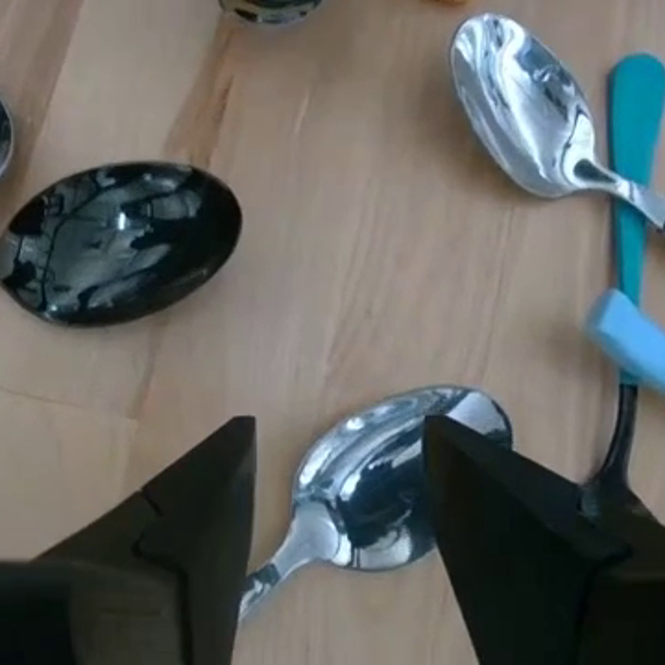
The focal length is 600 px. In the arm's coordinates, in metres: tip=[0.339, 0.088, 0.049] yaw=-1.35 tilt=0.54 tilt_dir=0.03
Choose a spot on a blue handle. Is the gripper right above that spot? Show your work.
Blue handle: pixel (652, 357)
Spot straight below the gripper: (294, 437)
Error right in the image ≈ 0.098 m
Error up in the image ≈ 0.022 m
Image right, in the arm's axes = (cos(yaw), sin(yaw)) = (cos(-1.35), sin(-1.35)) = (0.219, -0.976)
Image up, in the arm's axes = (-sin(yaw), cos(yaw)) = (0.976, 0.219)
Move = error right × image right + error up × image up = 0.098 × (0.219, -0.976) + 0.022 × (0.976, 0.219) = (0.043, -0.091) m
Goal = tip + move = (0.339, 0.088) + (0.043, -0.091) = (0.382, -0.003) m
Length of the move = √(0.043² + (-0.091)²) = 0.101 m
Lined up (within 0.02 m)? 0.101 ≥ 0.02, so no
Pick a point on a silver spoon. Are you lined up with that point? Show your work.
Silver spoon: pixel (361, 529)
Spot straight below the gripper: (294, 437)
Error right in the image ≈ 0.015 m
Error up in the image ≈ -0.023 m
Image right, in the arm's axes = (cos(yaw), sin(yaw)) = (cos(-1.35), sin(-1.35)) = (0.219, -0.976)
Image up, in the arm's axes = (-sin(yaw), cos(yaw)) = (0.976, 0.219)
Move = error right × image right + error up × image up = 0.015 × (0.219, -0.976) + (-0.023) × (0.976, 0.219) = (-0.019, -0.020) m
Goal = tip + move = (0.339, 0.088) + (-0.019, -0.020) = (0.320, 0.068) m
Length of the move = √((-0.019)² + (-0.020)²) = 0.028 m
Lined up (within 0.02 m)? 0.028 ≥ 0.02, so no
